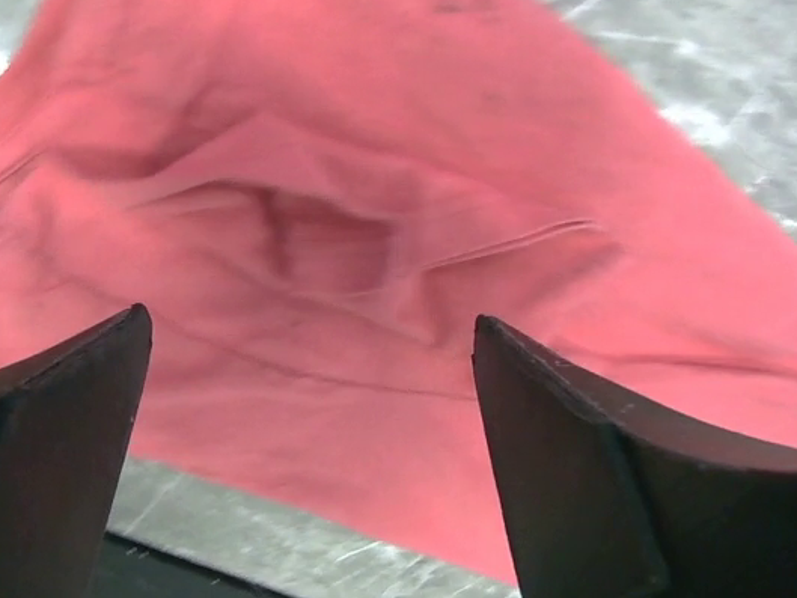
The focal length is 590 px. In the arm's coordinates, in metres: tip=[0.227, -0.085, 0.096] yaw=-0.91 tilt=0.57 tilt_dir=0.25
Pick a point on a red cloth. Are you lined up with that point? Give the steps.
Red cloth: at (283, 119)
Spot straight below the gripper: (264, 220)
Error right in the image ≈ 0.007 m
Error up in the image ≈ 0.039 m
Image right, in the arm's axes = (cos(yaw), sin(yaw)) = (cos(-0.91), sin(-0.91)) = (0.614, -0.790)
Image up, in the arm's axes = (-sin(yaw), cos(yaw)) = (0.790, 0.614)
Move = error right × image right + error up × image up = 0.007 × (0.614, -0.790) + 0.039 × (0.790, 0.614) = (0.035, 0.018) m
Target = tip + move = (0.227, -0.085) + (0.035, 0.018) = (0.262, -0.067) m
Distance to move = √(0.035² + 0.018²) = 0.039 m
Lined up (within 0.02 m)? 0.039 ≥ 0.02, so no
